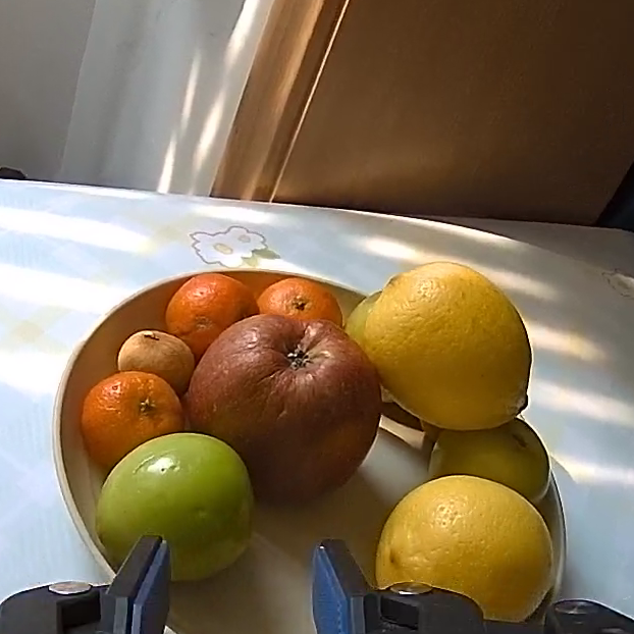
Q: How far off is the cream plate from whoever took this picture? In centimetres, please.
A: 23.8 centimetres
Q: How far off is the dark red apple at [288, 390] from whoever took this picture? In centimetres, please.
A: 24.3 centimetres
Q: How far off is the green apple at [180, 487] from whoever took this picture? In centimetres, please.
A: 21.9 centimetres
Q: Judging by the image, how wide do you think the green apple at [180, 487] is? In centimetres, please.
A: 4.6 centimetres
